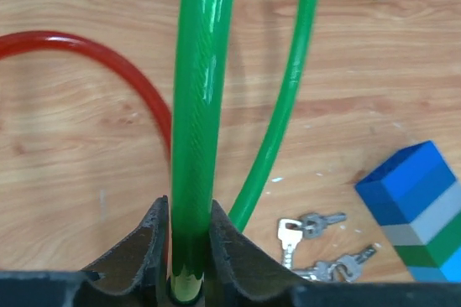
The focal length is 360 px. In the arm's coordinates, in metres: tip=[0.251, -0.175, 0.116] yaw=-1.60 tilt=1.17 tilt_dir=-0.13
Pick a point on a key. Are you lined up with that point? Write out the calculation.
Key: at (314, 221)
Where the gripper would land, going straight down: (151, 229)
Error right in the image ≈ 0.125 m
Error up in the image ≈ 0.011 m
Image right, in the arm's axes = (cos(yaw), sin(yaw)) = (cos(-1.60), sin(-1.60)) = (-0.029, -1.000)
Image up, in the arm's axes = (-sin(yaw), cos(yaw)) = (1.000, -0.029)
Move = error right * image right + error up * image up = 0.125 * (-0.029, -1.000) + 0.011 * (1.000, -0.029) = (0.007, -0.125) m
Goal = tip + move = (0.251, -0.175) + (0.007, -0.125) = (0.258, -0.300) m
Distance to move = sqrt(0.007^2 + (-0.125)^2) = 0.125 m
Lined up (within 0.02 m)? 0.125 >= 0.02, so no
